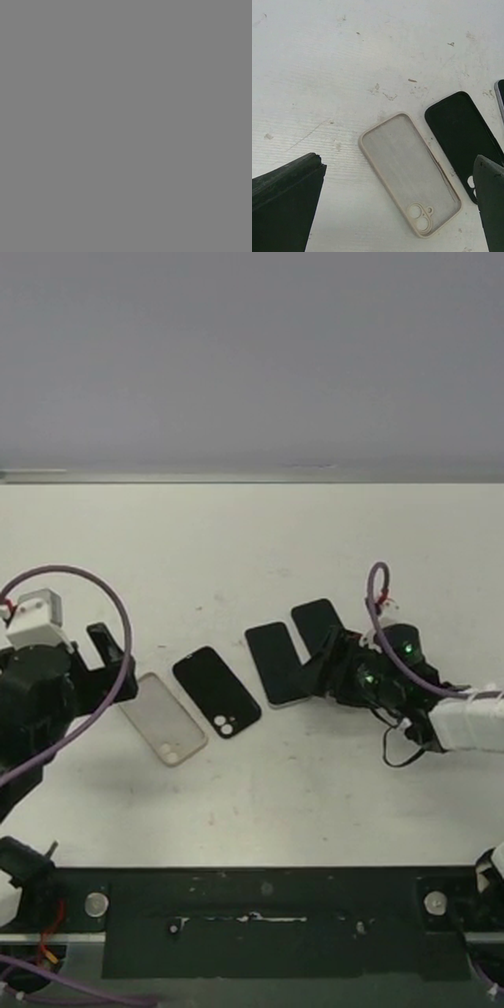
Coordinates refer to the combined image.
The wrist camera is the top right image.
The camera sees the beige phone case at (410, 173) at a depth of 0.320m.
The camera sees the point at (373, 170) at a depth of 0.315m.
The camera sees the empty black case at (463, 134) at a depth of 0.343m.
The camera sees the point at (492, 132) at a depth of 0.358m.
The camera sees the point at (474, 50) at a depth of 0.384m.
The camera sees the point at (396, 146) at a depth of 0.325m.
